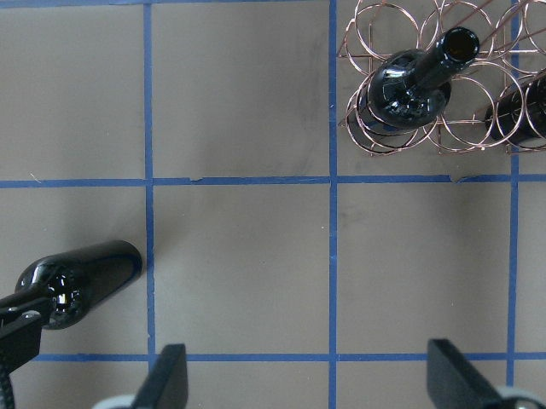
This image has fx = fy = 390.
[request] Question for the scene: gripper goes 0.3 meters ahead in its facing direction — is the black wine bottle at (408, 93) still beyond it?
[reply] no
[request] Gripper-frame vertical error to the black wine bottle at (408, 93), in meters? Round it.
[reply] 0.14 meters up
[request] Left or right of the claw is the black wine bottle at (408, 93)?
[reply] right
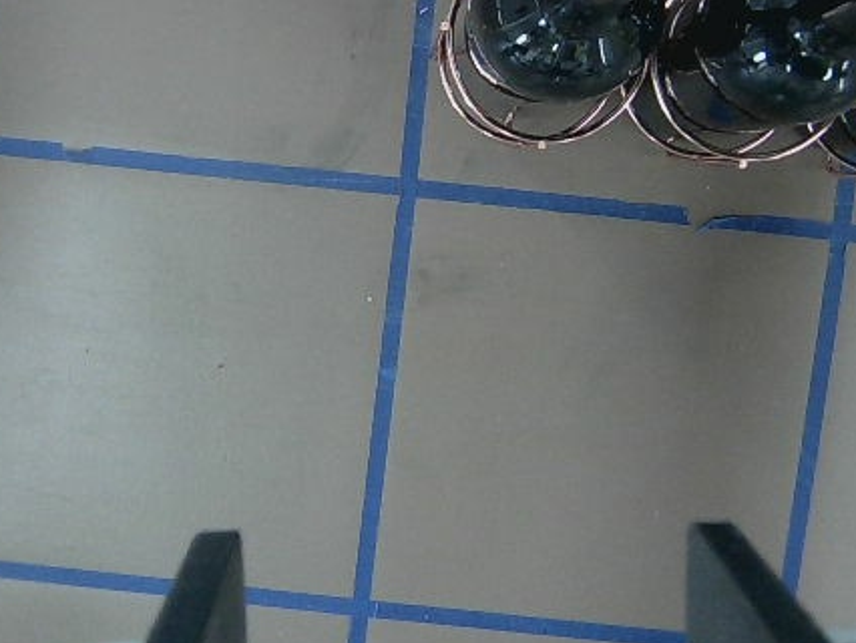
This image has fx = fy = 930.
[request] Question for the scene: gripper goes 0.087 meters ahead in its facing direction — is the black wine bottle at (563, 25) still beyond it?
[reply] yes
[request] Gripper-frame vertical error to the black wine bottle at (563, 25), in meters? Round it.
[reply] 0.11 meters up
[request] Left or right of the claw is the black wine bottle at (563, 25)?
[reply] right
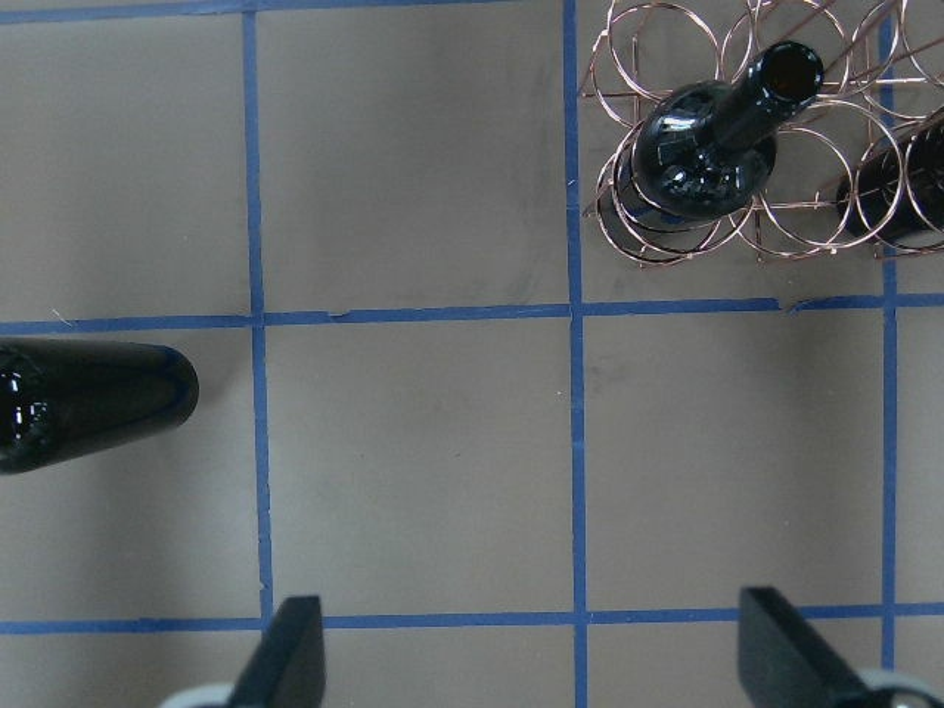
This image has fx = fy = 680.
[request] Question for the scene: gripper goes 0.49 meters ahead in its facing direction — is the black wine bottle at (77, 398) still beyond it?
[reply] no
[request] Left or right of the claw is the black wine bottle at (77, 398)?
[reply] left
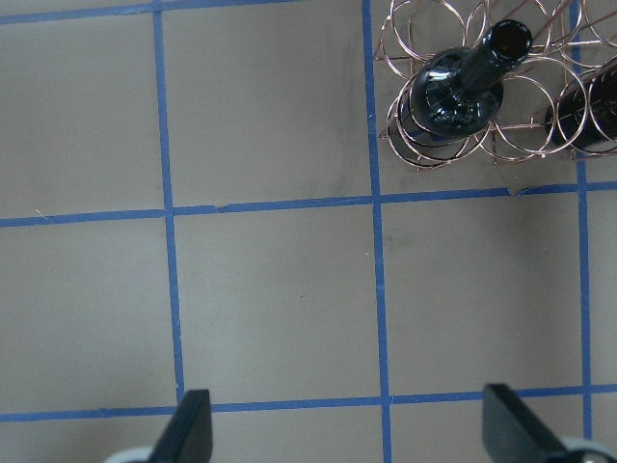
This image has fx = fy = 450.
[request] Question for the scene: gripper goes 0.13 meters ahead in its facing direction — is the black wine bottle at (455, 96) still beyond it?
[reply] yes
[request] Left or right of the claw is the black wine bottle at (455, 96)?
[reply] right
